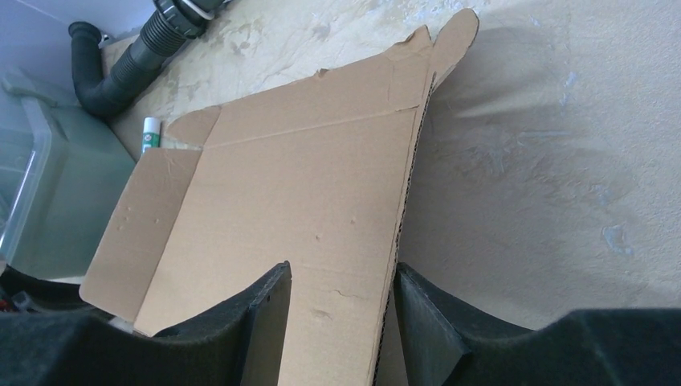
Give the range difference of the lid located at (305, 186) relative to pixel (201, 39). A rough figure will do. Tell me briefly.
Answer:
Something like -19 centimetres.
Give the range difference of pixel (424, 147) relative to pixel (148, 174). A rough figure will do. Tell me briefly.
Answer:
Something like -12 centimetres.
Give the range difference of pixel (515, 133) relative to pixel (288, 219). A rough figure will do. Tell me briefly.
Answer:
Something like -6 centimetres.
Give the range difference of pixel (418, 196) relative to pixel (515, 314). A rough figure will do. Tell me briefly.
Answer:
Something like 5 centimetres.
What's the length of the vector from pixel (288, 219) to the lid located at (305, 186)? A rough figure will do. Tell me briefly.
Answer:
~3 centimetres
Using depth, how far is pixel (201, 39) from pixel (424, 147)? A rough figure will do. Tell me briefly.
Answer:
That's roughly 37 centimetres.
